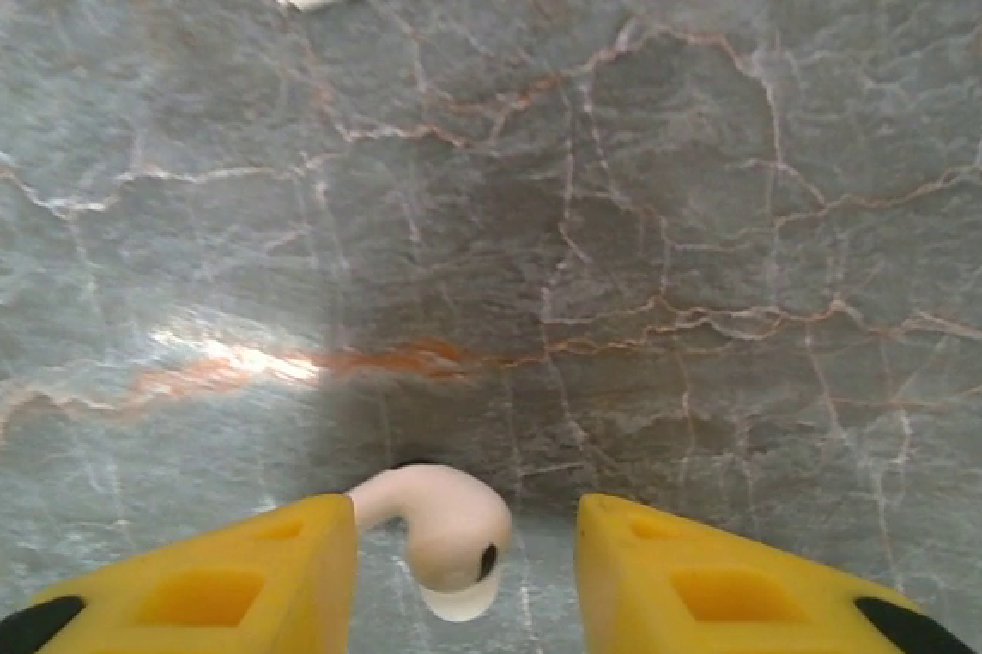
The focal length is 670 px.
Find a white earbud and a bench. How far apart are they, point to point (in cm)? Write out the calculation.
White earbud: at (454, 532), depth ≈ 9.3 cm
Bench: at (680, 210), depth ≈ 8.6 cm
Offset in the image plane ≈ 5.3 cm
Depth offset = 9.3 − 8.6 = 0.7 cm
Distance = √(offset in the image plane² + depth offset²) = √(5.3² + 0.7²) = 5.3 cm
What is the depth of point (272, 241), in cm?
9.4
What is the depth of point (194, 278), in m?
0.097
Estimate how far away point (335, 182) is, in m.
0.091
